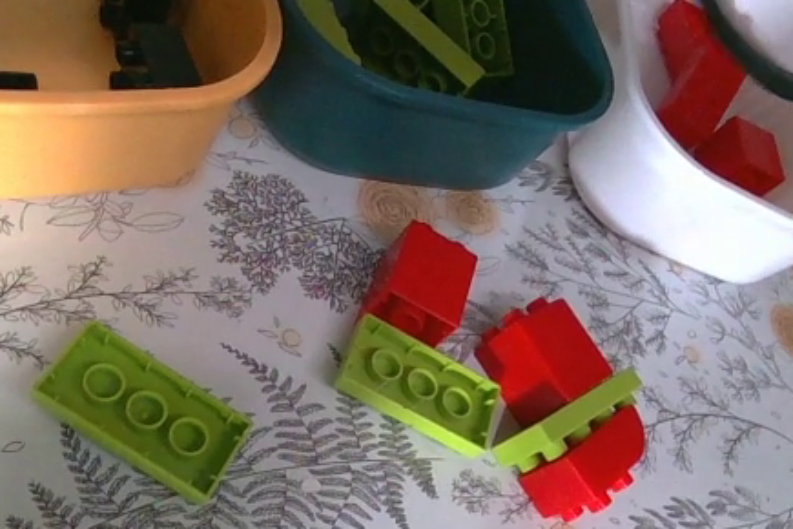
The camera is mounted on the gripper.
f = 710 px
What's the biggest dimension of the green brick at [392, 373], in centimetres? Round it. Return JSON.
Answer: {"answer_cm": 6}
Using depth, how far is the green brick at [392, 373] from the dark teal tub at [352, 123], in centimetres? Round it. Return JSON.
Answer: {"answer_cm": 10}
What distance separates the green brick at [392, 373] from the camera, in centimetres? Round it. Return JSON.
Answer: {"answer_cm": 28}
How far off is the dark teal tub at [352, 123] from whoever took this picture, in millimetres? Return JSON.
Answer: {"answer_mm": 281}
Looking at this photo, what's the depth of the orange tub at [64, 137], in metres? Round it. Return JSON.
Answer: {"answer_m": 0.22}
